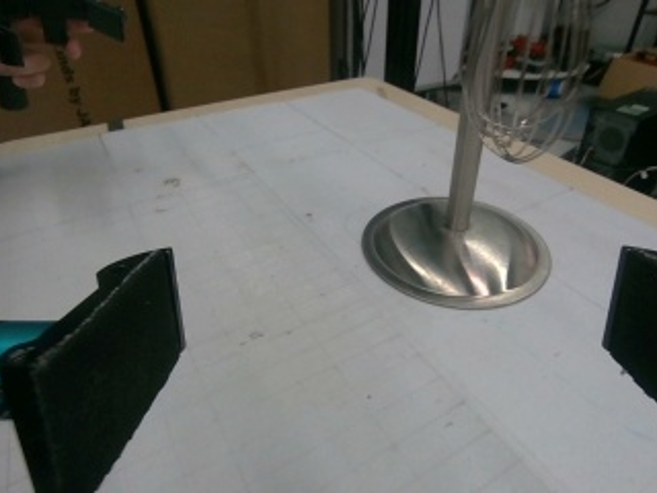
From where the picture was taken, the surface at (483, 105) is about 28.4 cm away.
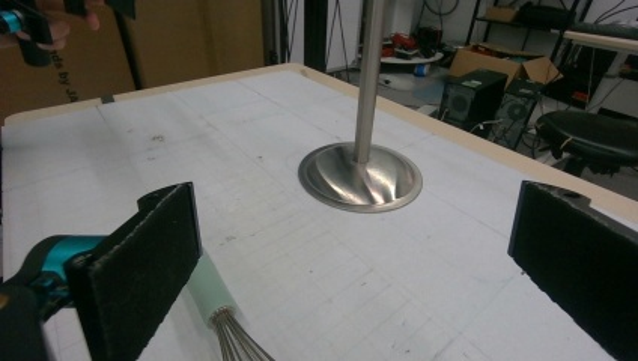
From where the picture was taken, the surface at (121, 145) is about 43.9 cm away.
